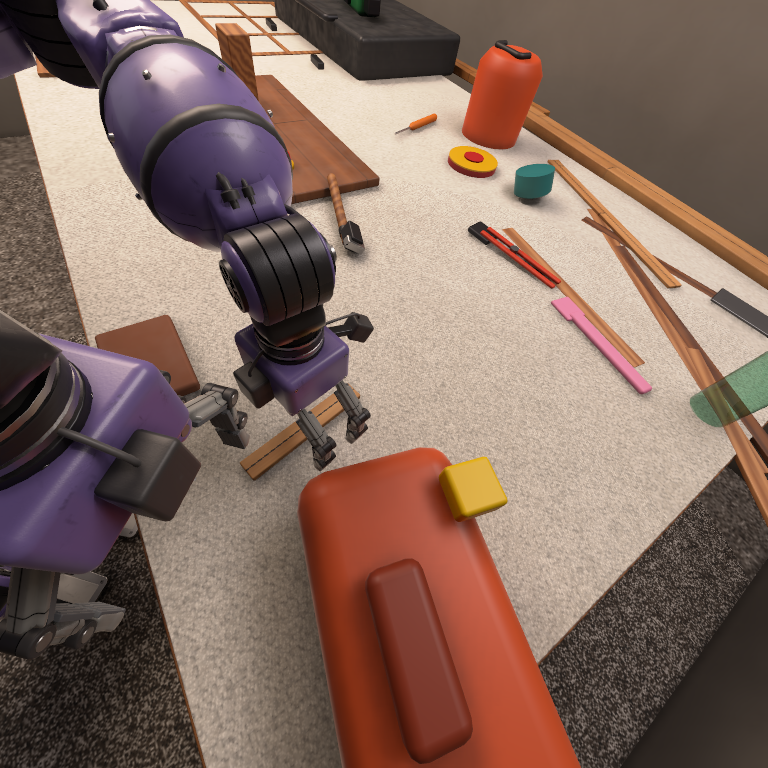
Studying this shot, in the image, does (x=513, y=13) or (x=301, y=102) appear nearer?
(x=301, y=102)

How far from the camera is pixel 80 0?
28.1cm

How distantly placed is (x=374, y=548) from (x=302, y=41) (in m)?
2.014

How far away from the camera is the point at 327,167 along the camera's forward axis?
89.5cm

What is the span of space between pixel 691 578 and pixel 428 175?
1.612 metres

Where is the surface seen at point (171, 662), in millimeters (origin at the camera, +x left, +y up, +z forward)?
(570, -747, 927)

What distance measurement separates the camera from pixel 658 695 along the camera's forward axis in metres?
1.021

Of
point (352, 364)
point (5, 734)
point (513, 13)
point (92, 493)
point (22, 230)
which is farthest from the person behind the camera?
point (22, 230)

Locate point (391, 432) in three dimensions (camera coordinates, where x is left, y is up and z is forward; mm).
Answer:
(-12, -75, 538)

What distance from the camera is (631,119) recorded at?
1294 mm

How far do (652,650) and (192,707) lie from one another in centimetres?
136.6

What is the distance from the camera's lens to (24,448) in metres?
0.120

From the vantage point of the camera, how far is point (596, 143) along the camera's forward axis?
4.654ft

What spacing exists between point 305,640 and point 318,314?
0.359 meters

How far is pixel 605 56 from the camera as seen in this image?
1.285 m

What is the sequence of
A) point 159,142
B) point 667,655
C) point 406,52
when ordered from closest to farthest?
point 159,142, point 667,655, point 406,52

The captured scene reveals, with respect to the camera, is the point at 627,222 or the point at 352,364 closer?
the point at 352,364

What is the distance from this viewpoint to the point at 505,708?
0.880 ft

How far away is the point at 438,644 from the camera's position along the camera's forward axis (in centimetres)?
25.7

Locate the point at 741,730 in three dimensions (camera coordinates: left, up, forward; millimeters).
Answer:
(-842, -816, 814)

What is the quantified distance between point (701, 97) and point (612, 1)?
47.7cm

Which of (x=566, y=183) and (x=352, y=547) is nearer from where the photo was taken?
(x=352, y=547)

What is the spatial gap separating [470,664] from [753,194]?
5.341 ft
